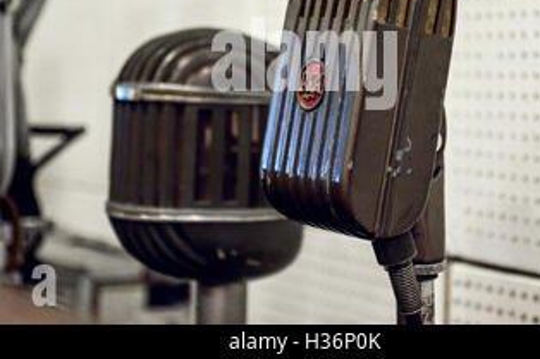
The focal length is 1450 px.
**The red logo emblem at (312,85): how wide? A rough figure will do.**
approx. 1 centimetre

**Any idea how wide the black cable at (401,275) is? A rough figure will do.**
approx. 1 centimetre

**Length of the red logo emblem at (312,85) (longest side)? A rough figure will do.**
approx. 2 centimetres

